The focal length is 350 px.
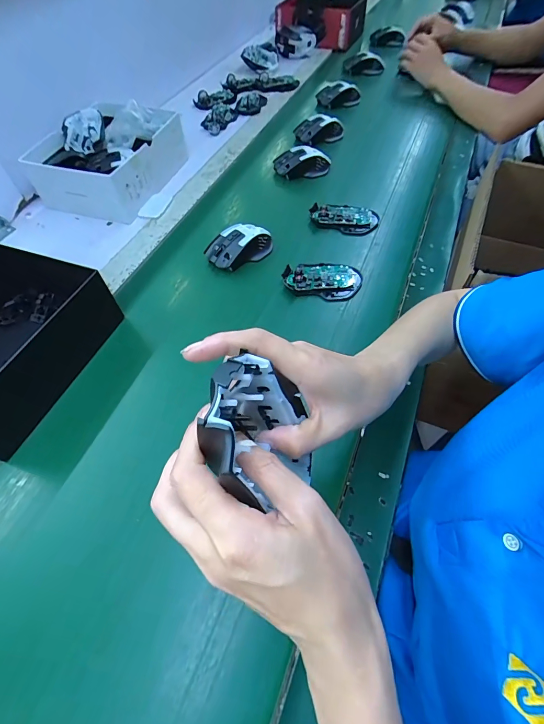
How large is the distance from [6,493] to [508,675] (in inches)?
17.76

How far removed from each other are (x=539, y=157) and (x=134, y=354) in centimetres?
107.3

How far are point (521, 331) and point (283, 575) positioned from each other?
27.8 cm

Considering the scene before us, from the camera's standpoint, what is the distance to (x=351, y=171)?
71.0 centimetres

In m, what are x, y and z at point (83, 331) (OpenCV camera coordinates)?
(-0.247, -0.040, 0.460)

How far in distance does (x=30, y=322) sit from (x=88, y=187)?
0.846 feet

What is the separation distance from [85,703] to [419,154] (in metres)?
0.937

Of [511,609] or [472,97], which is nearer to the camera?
[511,609]

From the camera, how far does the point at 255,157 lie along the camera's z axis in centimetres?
73.9

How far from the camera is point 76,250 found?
61.0cm

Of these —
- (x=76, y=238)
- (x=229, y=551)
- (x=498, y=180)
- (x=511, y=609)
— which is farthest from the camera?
(x=76, y=238)

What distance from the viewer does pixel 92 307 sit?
0.457m

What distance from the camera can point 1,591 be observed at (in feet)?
1.087

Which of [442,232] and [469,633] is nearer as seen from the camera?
[469,633]

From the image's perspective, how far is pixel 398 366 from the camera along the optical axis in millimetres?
261

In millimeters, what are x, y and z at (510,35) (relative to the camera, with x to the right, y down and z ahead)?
(564, -774, 833)

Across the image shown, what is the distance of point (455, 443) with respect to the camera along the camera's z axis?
0.984 ft

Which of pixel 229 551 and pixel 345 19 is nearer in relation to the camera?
pixel 229 551

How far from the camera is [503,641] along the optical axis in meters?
0.196

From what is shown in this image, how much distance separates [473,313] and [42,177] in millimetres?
705

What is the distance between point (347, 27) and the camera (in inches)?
42.18

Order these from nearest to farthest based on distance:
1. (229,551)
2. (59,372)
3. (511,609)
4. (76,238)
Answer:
(229,551) < (511,609) < (59,372) < (76,238)

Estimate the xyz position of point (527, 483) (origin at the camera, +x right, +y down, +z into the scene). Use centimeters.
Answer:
(16.6, 7.9, 22.8)
